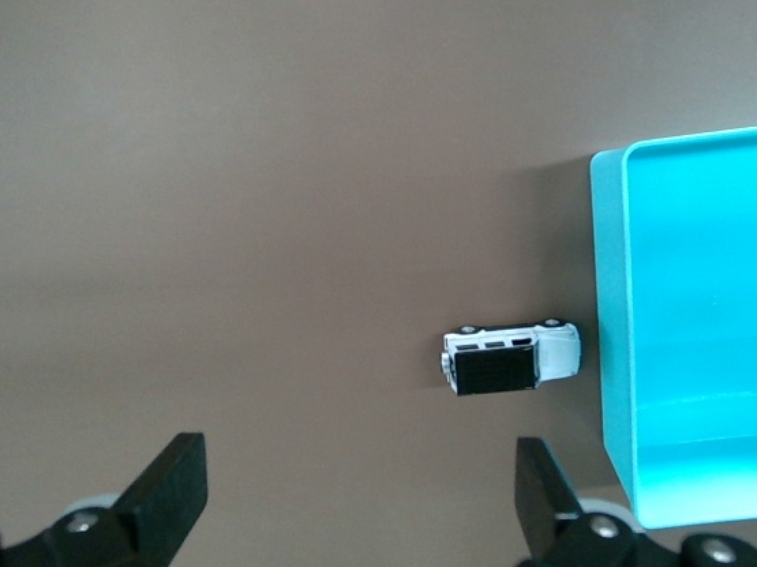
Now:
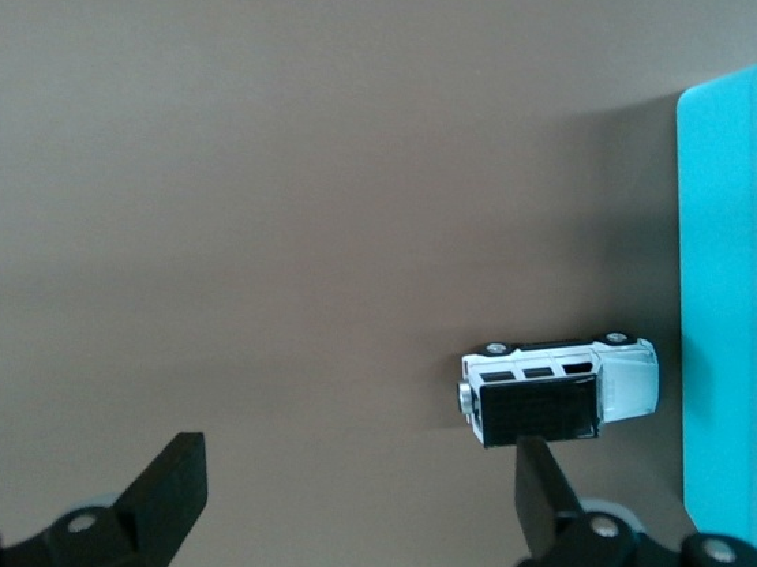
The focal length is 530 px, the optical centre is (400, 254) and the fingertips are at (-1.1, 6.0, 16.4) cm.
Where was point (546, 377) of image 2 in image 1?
[499, 347]
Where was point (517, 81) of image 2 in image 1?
[482, 147]
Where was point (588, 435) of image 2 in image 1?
[528, 387]
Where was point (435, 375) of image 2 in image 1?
[425, 348]
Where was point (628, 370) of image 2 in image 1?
[556, 344]
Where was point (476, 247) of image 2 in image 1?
[454, 259]
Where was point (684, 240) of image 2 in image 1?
[596, 254]
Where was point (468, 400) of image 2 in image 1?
[447, 363]
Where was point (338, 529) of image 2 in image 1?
[351, 461]
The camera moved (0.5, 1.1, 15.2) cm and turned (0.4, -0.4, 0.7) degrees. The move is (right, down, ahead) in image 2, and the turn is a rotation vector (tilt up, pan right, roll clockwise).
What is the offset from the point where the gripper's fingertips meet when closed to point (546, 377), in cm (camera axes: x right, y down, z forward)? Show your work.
Same point in image 1: (499, 347)
Lens distortion: small
Corrected for the turn = (499, 347) rotated by (-0.4, 0.4, -0.7) degrees = (504, 350)
Parallax in x = 504 - 546 = -42 px
Pixels from centre = 504 - 400 = 104 px
Depth = (focal length · move right - pixels from centre · move ahead) / parallax = (530 · 0.5 - 104 · 15.2) / (-42) = (265 - 1580.8) / (-42) = -1315.8 / (-42) = 31.3 cm
Right of the camera = (x - centre x) · depth / focal length = (546 - 400) · 31.3 / 530 = 8.6 cm
Down from the camera = (y - centre y) · depth / focal length = (377 - 254) · 31.3 / 530 = 7.3 cm
From the fingertips = (right, down, depth) - fingertips = (8.6, 7.3, 31.3) - (-1.1, 6.0, 16.4) = (9.7, 1.3, 14.9) cm
If I closed now, would that point be between the fingertips? no
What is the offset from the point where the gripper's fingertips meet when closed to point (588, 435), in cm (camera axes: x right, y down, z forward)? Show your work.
Same point in image 1: (528, 387)
Lens distortion: small
Corrected for the turn = (528, 387) rotated by (-0.4, 0.4, -0.7) degrees = (534, 390)
Parallax in x = 534 - 588 = -54 px
Pixels from centre = 534 - 400 = 134 px
Depth = (focal length · move right - pixels from centre · move ahead) / parallax = (530 · 0.5 - 134 · 15.2) / (-54) = (265 - 2036.8) / (-54) = -1771.8 / (-54) = 32.8 cm
Right of the camera ≈ 11.7 cm
Down from the camera ≈ 11.3 cm
From the fingertips = (right, down, depth) - fingertips = (11.7, 11.3, 32.8) - (-1.1, 6.0, 16.4) = (12.8, 5.3, 16.4) cm
If I closed now, would that point be between the fingertips? no
